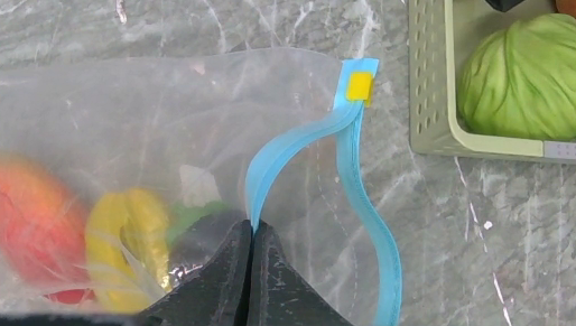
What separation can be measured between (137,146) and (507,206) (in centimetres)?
29.4

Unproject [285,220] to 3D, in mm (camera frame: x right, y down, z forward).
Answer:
(-2, 43, 360)

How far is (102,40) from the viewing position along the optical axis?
36.3 cm

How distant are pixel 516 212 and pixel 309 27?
0.224 m

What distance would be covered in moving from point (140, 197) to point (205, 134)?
0.087 meters

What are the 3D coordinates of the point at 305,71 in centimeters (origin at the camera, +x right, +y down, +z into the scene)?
(1.3, -7.2, 38.4)

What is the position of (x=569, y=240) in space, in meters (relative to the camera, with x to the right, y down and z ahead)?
(0.231, 0.063, 0.396)

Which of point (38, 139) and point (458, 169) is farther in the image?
point (458, 169)

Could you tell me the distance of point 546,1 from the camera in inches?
16.90

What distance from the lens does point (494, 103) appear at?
0.336 m

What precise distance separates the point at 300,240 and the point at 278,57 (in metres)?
0.143

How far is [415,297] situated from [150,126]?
23.7 cm

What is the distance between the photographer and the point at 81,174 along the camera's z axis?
1.122 feet

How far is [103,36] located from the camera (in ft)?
1.192

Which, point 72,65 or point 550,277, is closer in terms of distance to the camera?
point 72,65

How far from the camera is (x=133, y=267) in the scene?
27.3 centimetres

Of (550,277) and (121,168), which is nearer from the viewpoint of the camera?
(121,168)

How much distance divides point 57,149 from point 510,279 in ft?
1.174

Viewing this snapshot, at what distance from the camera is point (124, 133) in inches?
13.88

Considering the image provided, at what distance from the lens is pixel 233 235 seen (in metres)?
0.128

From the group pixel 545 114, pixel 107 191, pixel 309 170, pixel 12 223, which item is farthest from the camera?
pixel 309 170

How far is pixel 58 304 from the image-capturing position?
0.296 m

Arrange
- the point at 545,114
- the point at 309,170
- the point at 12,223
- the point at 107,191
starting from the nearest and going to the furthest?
the point at 12,223
the point at 545,114
the point at 107,191
the point at 309,170
